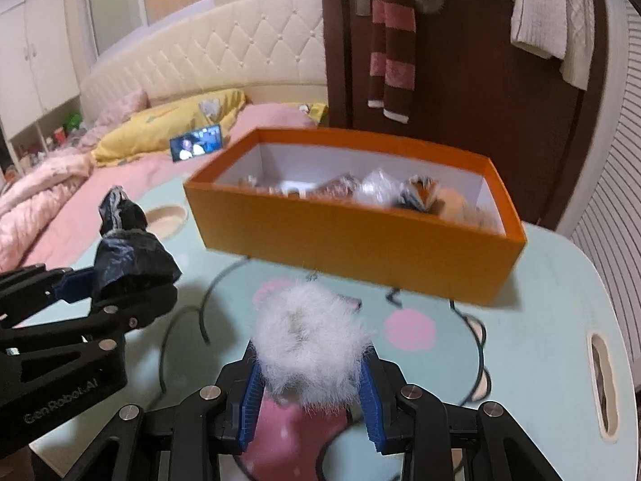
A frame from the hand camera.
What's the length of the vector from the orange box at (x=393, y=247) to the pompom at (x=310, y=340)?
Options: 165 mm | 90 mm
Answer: 90 mm
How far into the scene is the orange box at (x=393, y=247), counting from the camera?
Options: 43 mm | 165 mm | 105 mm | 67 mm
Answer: 165 mm
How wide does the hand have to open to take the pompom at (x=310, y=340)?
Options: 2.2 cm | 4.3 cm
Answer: 4.3 cm
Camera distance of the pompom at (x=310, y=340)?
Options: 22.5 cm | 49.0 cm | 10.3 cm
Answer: 10.3 cm
